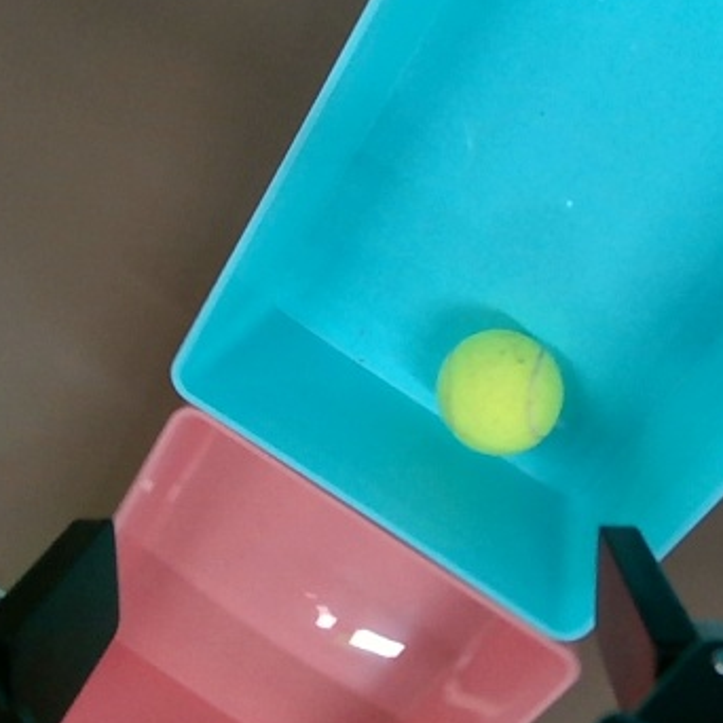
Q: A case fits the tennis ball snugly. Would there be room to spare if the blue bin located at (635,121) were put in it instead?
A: no
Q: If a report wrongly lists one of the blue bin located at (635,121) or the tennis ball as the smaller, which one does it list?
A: the blue bin
